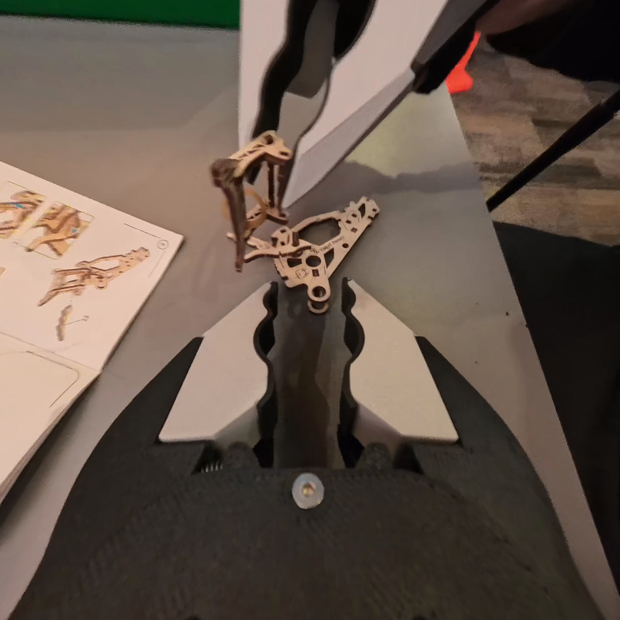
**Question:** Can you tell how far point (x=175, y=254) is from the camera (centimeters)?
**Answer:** approx. 16.0 cm

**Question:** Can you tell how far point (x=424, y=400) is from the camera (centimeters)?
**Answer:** approx. 7.1 cm

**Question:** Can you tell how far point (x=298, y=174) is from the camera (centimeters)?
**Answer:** approx. 10.5 cm

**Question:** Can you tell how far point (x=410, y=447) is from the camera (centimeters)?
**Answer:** approx. 6.0 cm

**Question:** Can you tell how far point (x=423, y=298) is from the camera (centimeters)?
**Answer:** approx. 17.9 cm

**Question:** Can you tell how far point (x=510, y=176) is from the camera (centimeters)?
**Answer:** approx. 123.0 cm

